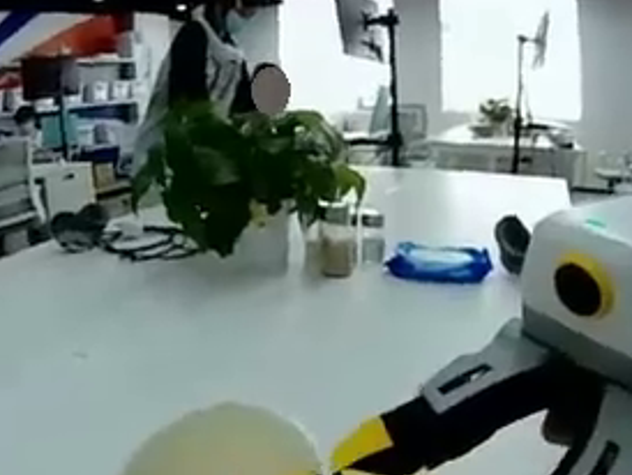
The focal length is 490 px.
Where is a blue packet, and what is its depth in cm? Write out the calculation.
Location: (416, 261)
Endpoints: (388, 260), (489, 267)
Apparent span = sqrt((489 - 388)^2 + (267 - 260)^2) = 101 px
Physical span ≈ 17.2 cm
Depth = focal length * physical span / apparent span = 490 * 17.2 / 101 = 83.4 cm
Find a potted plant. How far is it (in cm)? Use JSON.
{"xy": [231, 176], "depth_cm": 71.5}
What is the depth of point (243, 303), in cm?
73.4
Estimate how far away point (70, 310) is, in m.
0.705
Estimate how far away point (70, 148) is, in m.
3.757
